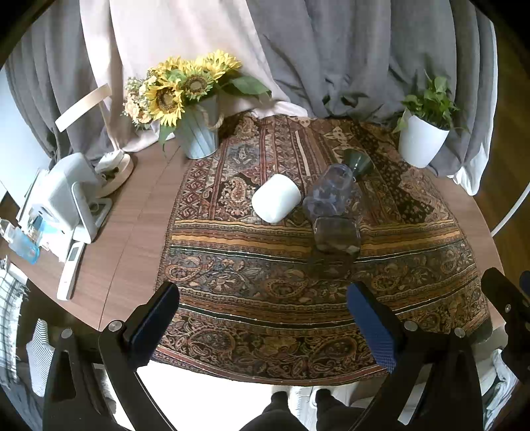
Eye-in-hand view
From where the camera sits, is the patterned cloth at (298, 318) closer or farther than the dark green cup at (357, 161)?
closer
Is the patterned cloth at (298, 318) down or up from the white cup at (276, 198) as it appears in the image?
down
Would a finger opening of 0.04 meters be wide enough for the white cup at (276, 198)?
no
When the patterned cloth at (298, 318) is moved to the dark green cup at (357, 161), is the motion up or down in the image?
up
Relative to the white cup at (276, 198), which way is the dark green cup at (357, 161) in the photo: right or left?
right
